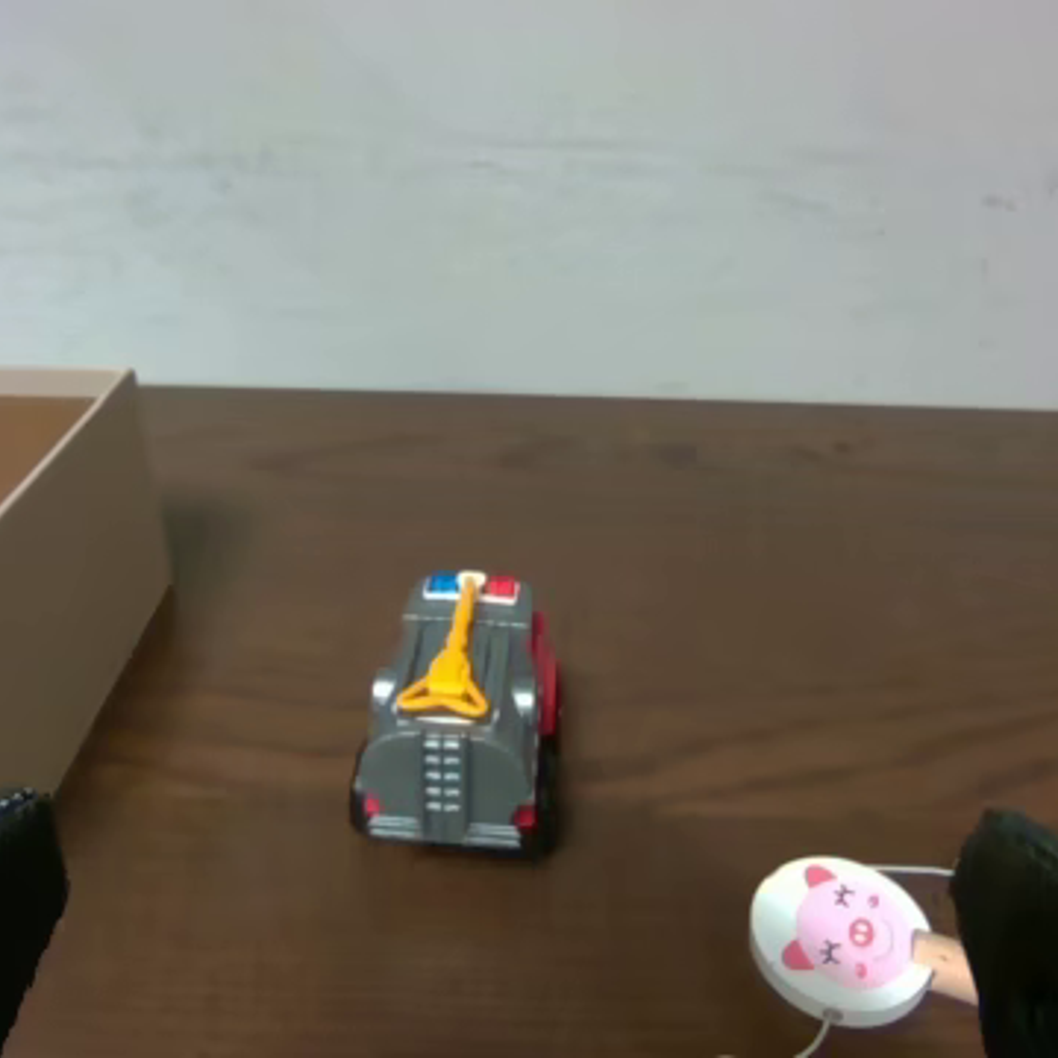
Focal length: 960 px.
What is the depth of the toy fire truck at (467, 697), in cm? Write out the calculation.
True size ≈ 8.4 cm
Edges: (450, 844), (482, 575)
Size in the image = √((482 - 450)² + (844 - 575)²) = 271 px
Depth = focal length · true size / size in the image = 960 · 8.4 / 271 = 29.8 cm
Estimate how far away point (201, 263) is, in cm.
58.1
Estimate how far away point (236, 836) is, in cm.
30.9
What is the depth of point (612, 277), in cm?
58.6
